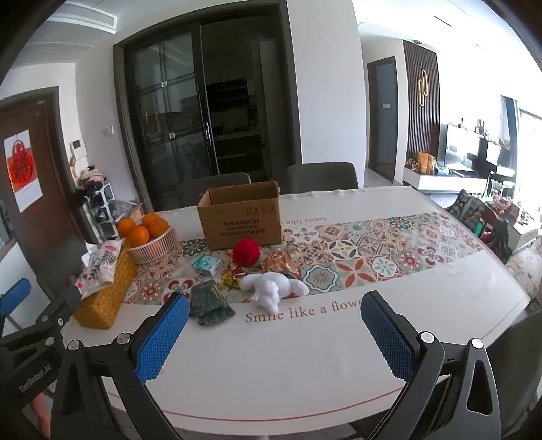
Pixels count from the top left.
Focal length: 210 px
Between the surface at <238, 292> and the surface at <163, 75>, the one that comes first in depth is the surface at <238, 292>.
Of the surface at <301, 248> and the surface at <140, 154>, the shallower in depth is the surface at <301, 248>.
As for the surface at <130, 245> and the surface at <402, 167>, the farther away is the surface at <402, 167>.
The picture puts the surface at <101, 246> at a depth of 43 cm.
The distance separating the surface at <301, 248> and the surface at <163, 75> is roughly 185 cm.
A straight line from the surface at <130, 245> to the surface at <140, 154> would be 151 cm long.
